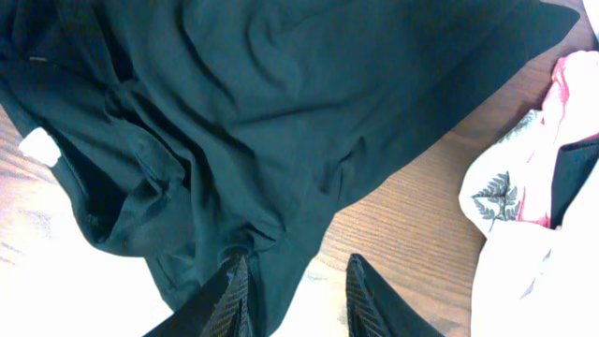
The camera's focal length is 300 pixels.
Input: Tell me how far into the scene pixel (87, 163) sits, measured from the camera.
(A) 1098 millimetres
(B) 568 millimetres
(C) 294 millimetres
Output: C
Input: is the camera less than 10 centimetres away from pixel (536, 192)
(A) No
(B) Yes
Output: A
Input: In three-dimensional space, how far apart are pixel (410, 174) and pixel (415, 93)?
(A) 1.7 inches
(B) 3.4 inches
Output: B
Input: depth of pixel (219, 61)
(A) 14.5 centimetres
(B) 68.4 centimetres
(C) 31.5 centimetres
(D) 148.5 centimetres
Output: C
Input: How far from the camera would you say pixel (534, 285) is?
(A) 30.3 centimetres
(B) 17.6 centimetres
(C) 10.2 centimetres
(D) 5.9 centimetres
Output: A
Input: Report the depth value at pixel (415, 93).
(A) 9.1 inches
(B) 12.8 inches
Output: B
